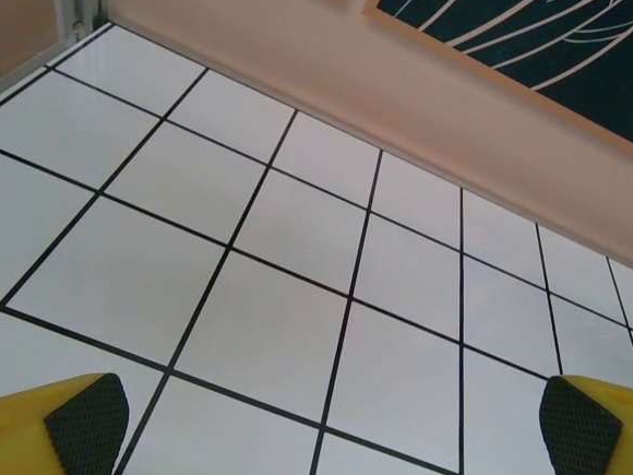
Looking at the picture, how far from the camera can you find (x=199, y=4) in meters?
0.437

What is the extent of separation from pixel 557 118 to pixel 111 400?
1.565 feet

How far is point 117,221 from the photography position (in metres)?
0.304

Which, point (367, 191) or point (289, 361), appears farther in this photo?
point (367, 191)

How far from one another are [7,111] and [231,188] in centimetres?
17.5

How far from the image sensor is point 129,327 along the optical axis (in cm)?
26.4

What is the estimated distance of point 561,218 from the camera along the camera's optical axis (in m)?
0.512

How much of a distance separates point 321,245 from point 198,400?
0.508ft

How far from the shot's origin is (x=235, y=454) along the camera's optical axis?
0.793ft

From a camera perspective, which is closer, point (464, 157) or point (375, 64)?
point (375, 64)

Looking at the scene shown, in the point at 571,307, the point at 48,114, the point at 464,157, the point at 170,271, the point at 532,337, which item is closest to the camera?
the point at 170,271

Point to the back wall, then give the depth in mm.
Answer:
[308, 60], 453 mm

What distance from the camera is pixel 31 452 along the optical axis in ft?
0.223

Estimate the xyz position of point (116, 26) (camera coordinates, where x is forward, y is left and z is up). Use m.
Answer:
(0.433, 0.200, 0.211)

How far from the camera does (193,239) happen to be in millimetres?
318

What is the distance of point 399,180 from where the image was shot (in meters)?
0.445

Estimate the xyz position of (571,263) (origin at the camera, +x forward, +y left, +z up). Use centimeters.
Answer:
(46.5, -28.1, -2.9)

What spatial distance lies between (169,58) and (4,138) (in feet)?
0.585
